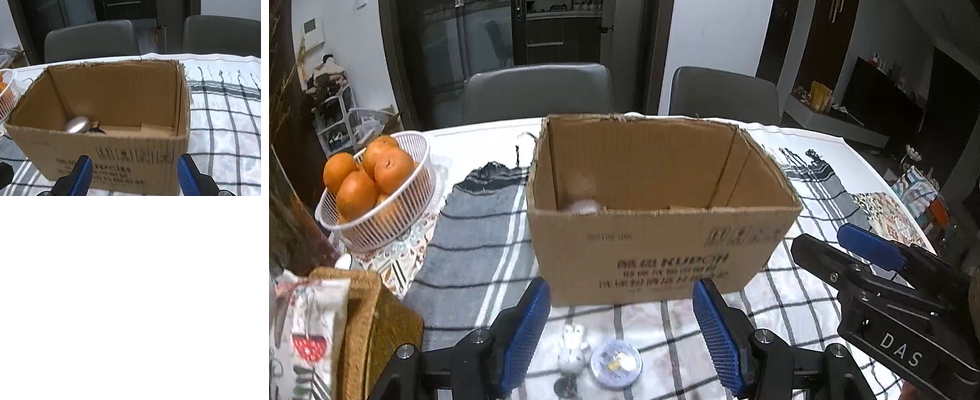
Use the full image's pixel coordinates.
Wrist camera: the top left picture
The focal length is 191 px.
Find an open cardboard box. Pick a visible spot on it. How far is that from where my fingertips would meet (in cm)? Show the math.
Where the fingertips would meet: at (135, 162), depth: about 12.9 cm
Open cardboard box: at (119, 162), depth: about 20.8 cm
Forward = object depth - fingertip depth = 20.8 - 12.9 = 7.9 cm
Right of the fingertips: about -1.7 cm
Down from the fingertips: about 2.3 cm
Total distance = sqrt(forward^2 + right^2 + down^2) = sqrt(7.9^2 + (-1.7)^2 + 2.3^2) = 8.4 cm
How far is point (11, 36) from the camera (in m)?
1.417
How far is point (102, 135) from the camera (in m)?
0.178
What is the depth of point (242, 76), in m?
0.474
